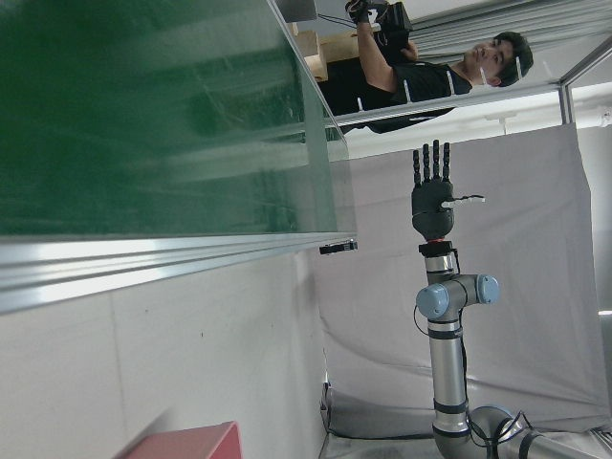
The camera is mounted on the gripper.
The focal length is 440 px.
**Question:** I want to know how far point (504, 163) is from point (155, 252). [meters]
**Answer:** 1.54m.

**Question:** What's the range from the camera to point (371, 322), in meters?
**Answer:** 1.58m.

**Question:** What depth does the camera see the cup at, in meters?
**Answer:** Not in this picture.

